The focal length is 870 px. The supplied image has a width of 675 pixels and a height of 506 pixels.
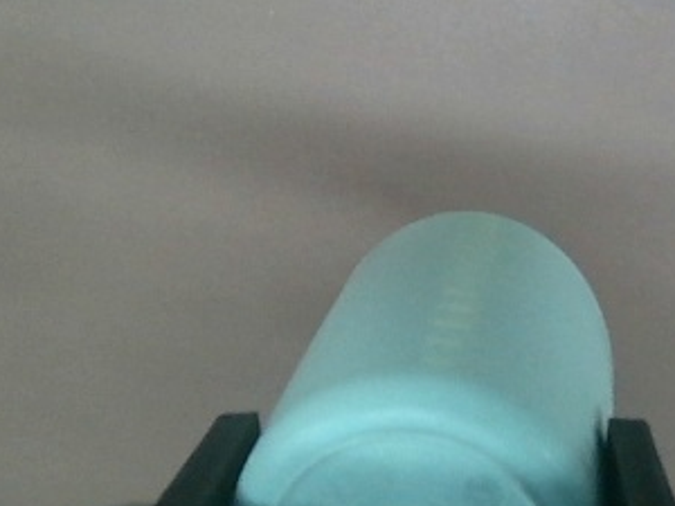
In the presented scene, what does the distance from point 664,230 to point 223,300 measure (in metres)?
0.204

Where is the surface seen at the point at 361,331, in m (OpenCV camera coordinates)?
(0.004, 0.013, 0.150)

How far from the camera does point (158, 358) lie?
17.18 inches

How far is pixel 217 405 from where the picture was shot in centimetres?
43.7

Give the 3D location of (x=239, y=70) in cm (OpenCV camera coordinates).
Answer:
(-4.2, -8.1, 39.2)

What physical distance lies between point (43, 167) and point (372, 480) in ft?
1.088

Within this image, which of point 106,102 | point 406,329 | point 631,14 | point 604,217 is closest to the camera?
point 406,329

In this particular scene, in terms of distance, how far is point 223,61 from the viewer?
39.3cm

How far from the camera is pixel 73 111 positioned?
0.412 metres

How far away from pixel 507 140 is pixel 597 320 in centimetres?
20.1

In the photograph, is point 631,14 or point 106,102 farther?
point 106,102

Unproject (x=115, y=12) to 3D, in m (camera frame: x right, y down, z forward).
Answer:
(-0.097, -0.107, 0.396)

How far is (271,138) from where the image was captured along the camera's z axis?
0.398m

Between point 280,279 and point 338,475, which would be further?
point 280,279

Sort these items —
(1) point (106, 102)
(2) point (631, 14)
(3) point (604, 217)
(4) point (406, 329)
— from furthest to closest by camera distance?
(1) point (106, 102)
(3) point (604, 217)
(2) point (631, 14)
(4) point (406, 329)

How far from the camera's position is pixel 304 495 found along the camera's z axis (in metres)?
0.131

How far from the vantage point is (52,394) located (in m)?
0.452

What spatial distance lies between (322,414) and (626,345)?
0.294 metres

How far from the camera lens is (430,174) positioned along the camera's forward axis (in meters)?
0.388

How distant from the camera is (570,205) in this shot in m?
0.379

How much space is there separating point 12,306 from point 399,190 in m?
0.191

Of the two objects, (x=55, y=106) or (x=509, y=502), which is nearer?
(x=509, y=502)

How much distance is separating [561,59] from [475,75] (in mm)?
38
